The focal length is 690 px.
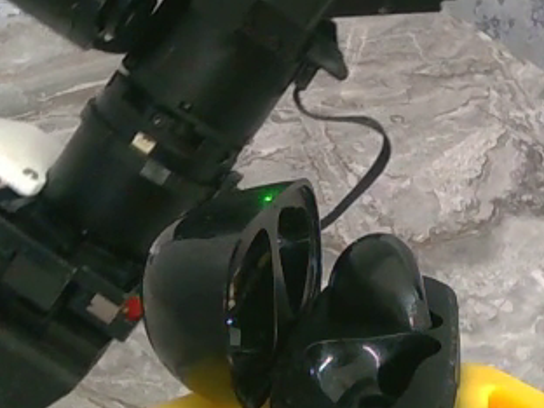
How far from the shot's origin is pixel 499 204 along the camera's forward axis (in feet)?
1.762

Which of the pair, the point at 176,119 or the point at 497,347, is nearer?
the point at 176,119

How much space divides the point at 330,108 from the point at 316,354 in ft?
1.744

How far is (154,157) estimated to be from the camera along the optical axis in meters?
0.221

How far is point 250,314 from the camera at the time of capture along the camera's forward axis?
68 millimetres

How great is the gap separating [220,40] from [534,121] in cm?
51.1

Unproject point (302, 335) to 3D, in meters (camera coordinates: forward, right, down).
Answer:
(0.073, 0.003, 0.014)

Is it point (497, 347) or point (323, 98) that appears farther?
point (323, 98)

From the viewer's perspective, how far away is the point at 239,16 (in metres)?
0.196

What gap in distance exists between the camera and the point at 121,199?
227mm

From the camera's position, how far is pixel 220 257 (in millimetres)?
64

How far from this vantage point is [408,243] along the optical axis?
48.9cm

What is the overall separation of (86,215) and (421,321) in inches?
6.97

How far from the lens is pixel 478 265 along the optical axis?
1.585ft

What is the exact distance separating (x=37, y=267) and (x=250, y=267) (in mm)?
173

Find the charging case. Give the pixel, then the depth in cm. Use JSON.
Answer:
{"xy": [360, 374], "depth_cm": 6.9}

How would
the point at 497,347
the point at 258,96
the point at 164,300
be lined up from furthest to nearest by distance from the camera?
1. the point at 497,347
2. the point at 258,96
3. the point at 164,300

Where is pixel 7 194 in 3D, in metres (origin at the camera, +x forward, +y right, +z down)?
(0.238, -0.088, -0.004)
